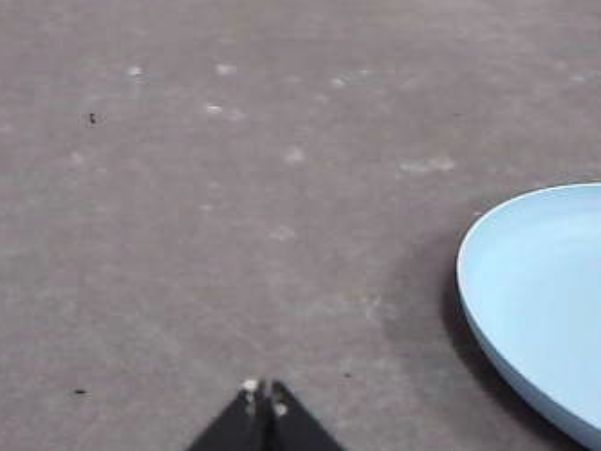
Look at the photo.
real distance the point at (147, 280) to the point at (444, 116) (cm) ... 26.6
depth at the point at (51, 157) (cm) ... 45.5
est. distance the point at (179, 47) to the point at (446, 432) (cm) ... 41.8
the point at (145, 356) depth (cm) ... 31.5
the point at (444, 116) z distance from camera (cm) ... 54.6
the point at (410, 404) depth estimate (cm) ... 30.4
